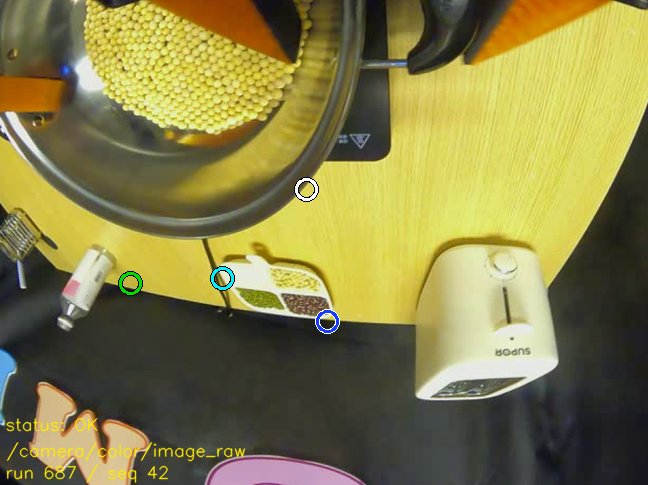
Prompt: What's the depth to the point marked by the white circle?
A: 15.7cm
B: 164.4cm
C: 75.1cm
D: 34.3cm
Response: D

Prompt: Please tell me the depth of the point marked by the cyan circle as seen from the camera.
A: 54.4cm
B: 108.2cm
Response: A

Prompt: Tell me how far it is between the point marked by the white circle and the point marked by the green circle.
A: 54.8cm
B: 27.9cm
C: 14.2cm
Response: A

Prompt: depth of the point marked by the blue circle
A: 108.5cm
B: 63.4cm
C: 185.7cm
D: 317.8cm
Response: B

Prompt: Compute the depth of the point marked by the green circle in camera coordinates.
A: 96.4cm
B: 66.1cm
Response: B

